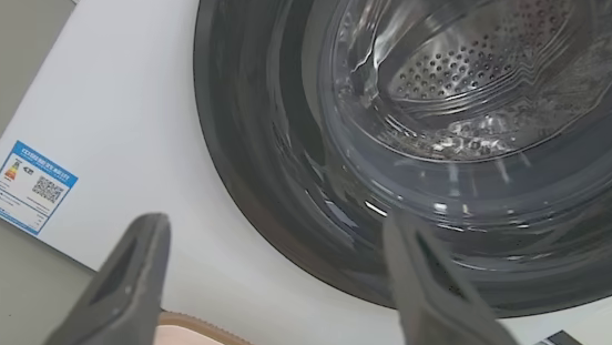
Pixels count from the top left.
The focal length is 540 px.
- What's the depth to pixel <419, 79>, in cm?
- Roughly 54.6 cm from the viewpoint.
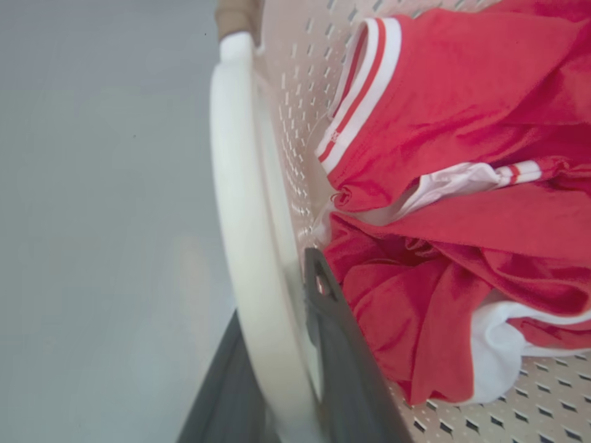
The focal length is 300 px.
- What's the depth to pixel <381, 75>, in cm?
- Roughly 13.9 cm from the viewpoint.
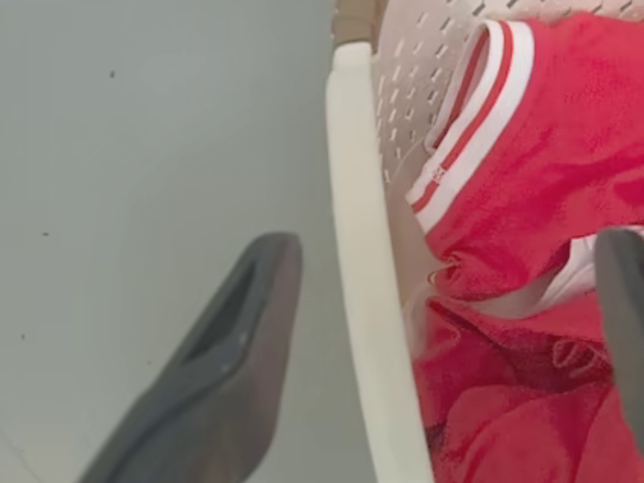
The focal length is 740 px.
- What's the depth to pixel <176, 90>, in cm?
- Roughly 35.7 cm from the viewpoint.
